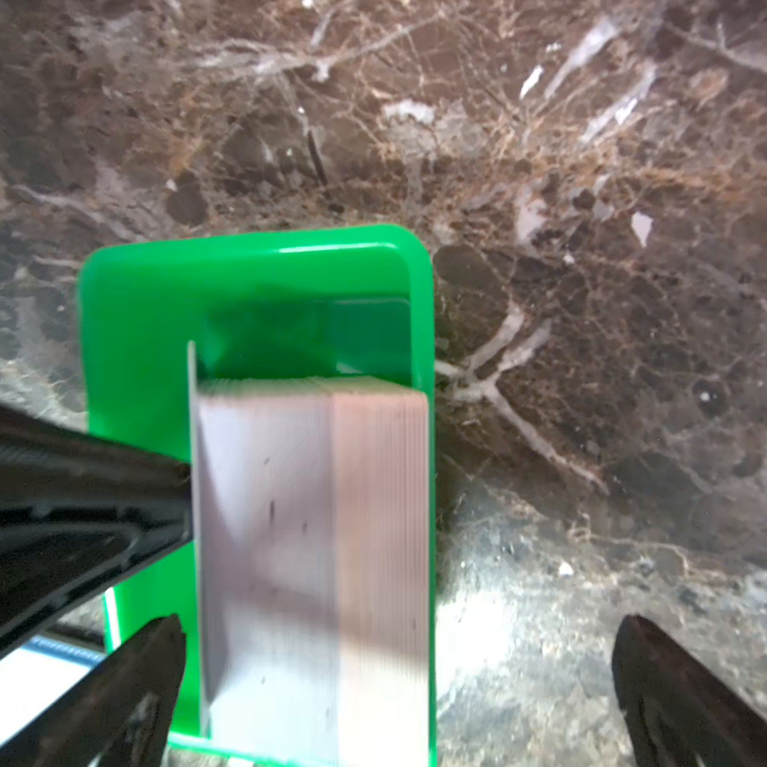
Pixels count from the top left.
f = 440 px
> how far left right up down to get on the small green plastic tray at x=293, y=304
Left: 0.032 m, up: 0.047 m
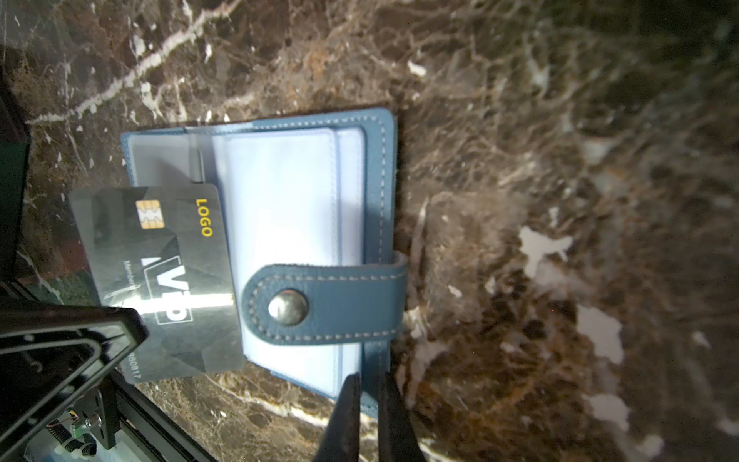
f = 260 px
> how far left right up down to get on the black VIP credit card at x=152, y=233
Left: 0.089 m, up: 0.041 m
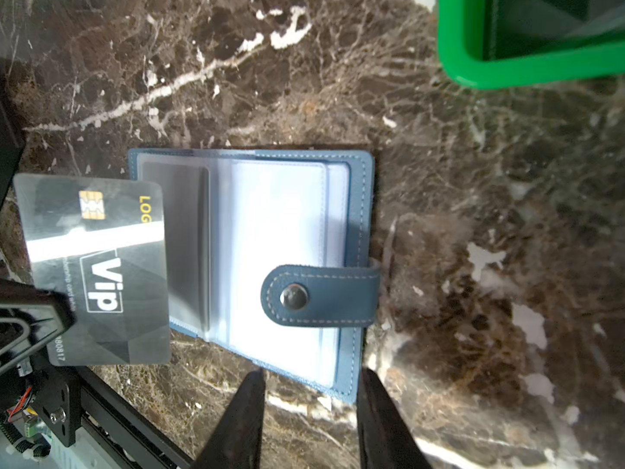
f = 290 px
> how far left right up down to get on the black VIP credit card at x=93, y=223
Left: 0.087 m, up: 0.032 m
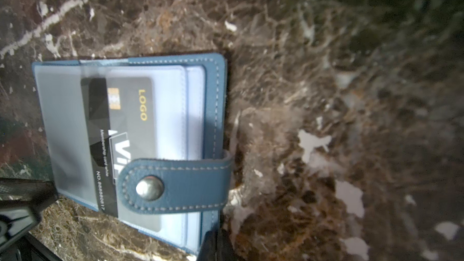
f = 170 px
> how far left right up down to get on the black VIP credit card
Left: 0.054 m, up: 0.062 m
